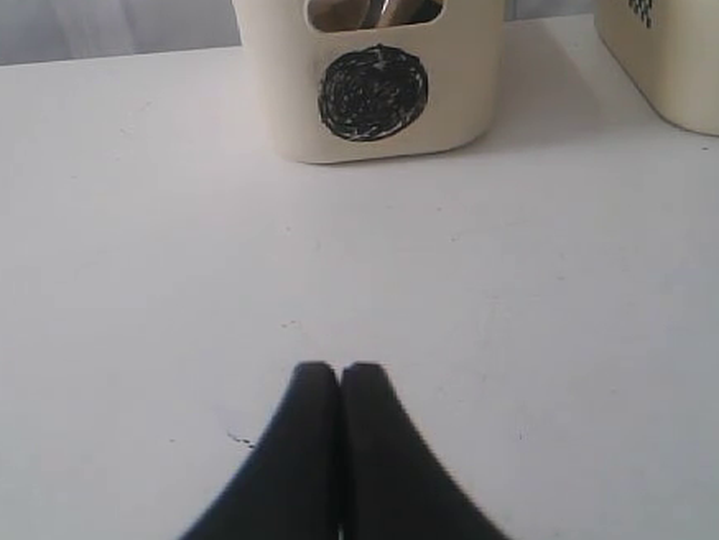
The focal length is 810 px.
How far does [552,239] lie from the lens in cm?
48.3

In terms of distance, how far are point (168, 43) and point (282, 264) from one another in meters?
0.464

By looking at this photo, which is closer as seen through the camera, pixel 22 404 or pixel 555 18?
pixel 22 404

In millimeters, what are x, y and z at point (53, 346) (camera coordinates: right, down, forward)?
(-162, 40, 429)

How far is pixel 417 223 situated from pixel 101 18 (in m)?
0.504

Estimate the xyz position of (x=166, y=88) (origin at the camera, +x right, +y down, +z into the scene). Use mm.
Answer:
(-167, -158, 689)

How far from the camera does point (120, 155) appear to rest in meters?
0.600

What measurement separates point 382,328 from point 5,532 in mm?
196

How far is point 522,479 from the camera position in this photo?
1.128 ft

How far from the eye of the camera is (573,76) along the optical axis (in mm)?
655

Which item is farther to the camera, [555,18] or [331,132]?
[555,18]

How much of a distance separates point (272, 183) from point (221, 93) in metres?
0.164

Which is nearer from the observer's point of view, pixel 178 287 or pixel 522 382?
pixel 522 382

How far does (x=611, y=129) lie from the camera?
23.00 inches

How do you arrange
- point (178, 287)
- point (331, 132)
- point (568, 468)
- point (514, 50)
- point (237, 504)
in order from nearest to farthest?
point (237, 504)
point (568, 468)
point (178, 287)
point (331, 132)
point (514, 50)

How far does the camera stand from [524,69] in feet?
2.205

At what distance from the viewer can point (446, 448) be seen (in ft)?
1.109

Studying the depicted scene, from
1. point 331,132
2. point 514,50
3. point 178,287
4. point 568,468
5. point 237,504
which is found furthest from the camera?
point 514,50

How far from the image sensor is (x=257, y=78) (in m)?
0.542

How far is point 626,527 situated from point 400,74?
0.312 meters

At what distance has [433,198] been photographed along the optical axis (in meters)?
0.527

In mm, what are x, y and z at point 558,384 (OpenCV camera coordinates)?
(92, 53, 387)

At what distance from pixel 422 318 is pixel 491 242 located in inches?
3.23
